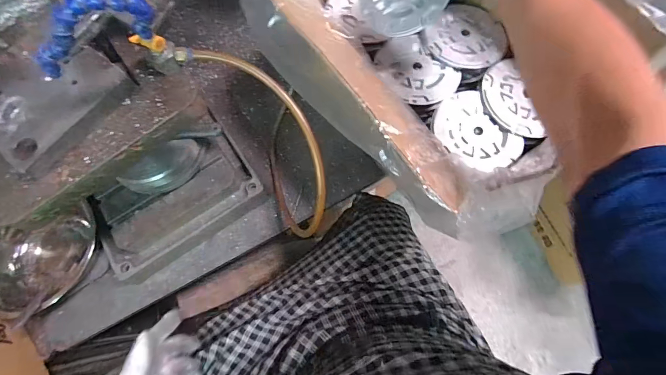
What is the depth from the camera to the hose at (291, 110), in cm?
55.3
